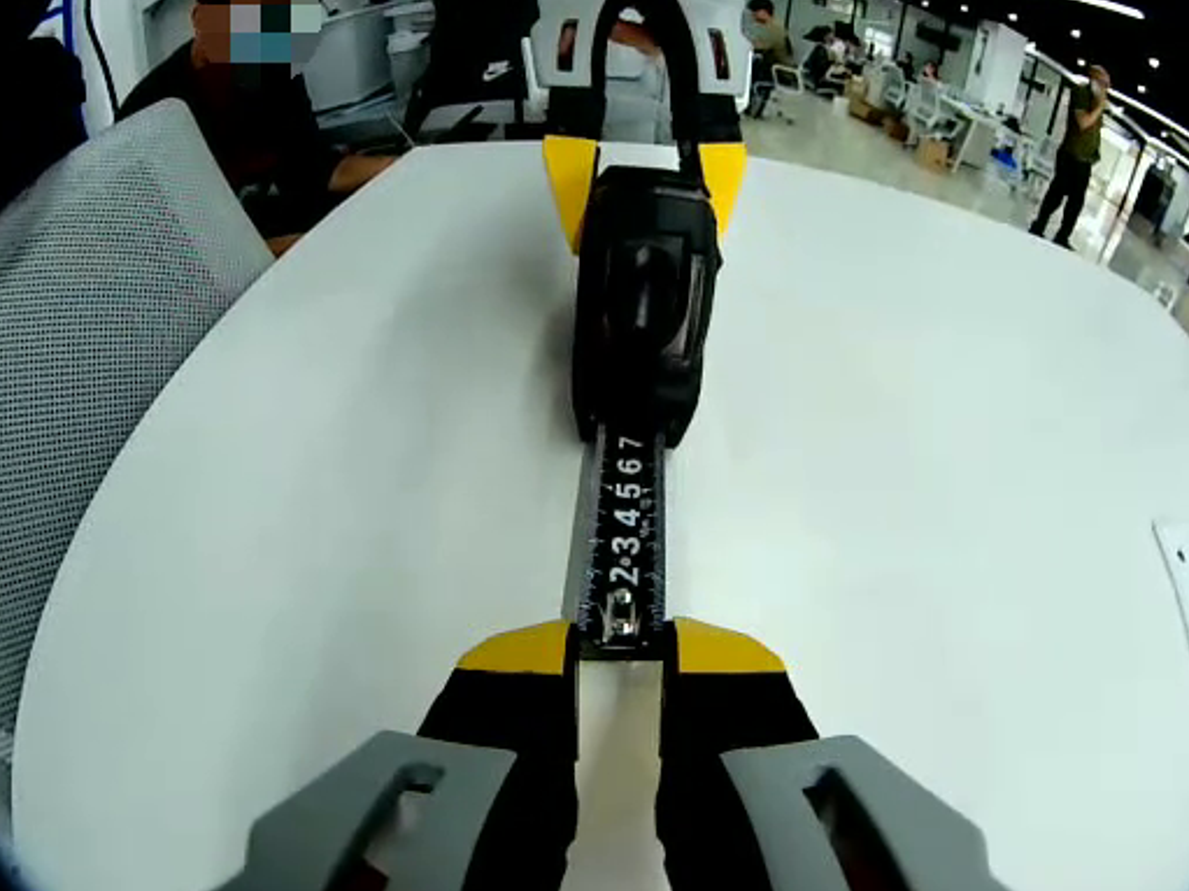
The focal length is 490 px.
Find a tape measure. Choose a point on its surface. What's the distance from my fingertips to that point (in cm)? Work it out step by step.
Where the fingertips would meet: at (638, 604), depth ≈ 12.5 cm
Tape measure: at (620, 622), depth ≈ 11.9 cm
Ahead = object depth - fingertip depth = 11.9 - 12.5 = -0.6 cm
Right of the fingertips ≈ -0.5 cm
Down from the fingertips ≈ 0.3 cm
Distance = √(ahead² + right² + down²) = √((-0.6)² + (-0.5)² + 0.3²) = 0.8 cm
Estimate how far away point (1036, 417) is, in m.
0.213
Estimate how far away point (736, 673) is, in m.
0.078
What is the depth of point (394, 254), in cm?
29.8
